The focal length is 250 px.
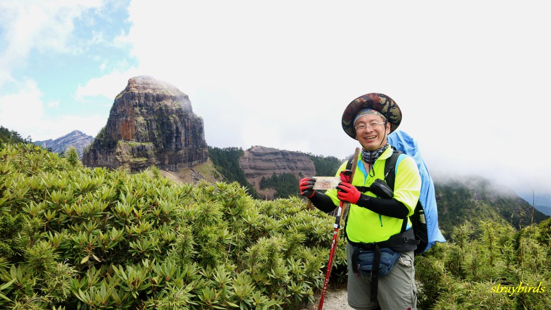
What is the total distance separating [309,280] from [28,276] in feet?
12.8

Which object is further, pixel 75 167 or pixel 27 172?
pixel 75 167

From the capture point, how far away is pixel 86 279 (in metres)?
2.49

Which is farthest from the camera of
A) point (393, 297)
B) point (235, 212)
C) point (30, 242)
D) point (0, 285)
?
point (235, 212)

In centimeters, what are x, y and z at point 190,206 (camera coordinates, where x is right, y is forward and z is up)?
(-127, 372, -78)

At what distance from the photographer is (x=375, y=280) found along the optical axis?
2.75m

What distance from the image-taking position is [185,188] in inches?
179

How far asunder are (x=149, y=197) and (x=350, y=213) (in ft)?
9.26

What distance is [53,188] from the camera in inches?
122

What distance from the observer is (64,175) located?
3.55 meters

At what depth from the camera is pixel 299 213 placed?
6.21 meters

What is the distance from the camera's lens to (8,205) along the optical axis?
2500mm

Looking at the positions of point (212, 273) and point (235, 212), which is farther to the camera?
point (235, 212)

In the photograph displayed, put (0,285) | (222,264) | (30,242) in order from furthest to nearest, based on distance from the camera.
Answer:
1. (222,264)
2. (30,242)
3. (0,285)

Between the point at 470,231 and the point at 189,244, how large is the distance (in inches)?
184

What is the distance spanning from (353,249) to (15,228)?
3427 millimetres

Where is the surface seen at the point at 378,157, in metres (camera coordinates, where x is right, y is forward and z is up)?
(1.25, 3.03, -0.03)

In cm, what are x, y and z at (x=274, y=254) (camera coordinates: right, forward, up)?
(-2, 371, -149)

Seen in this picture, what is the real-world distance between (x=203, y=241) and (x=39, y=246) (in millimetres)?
1656

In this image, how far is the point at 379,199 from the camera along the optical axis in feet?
8.49

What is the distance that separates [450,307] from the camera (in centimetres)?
274

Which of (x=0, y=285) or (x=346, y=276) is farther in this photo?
(x=346, y=276)

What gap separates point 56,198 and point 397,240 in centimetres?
390
